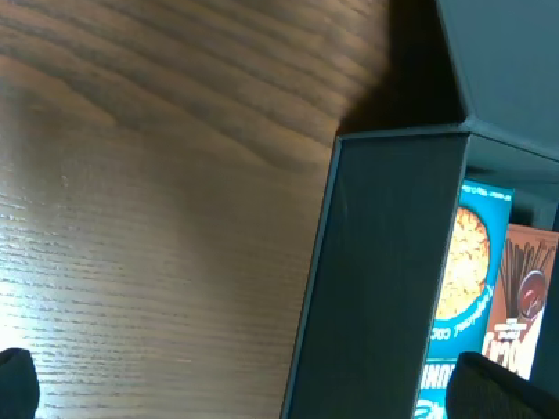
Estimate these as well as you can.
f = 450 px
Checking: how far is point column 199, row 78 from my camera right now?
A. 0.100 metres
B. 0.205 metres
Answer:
B
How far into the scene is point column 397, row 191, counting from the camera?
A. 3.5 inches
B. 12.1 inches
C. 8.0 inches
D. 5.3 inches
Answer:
C
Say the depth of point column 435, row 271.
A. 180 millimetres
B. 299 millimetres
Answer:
A
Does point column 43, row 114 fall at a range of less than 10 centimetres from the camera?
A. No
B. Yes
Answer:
A
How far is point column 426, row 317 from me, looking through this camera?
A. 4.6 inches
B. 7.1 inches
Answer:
B
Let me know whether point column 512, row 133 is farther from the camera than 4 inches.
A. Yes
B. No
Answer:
A
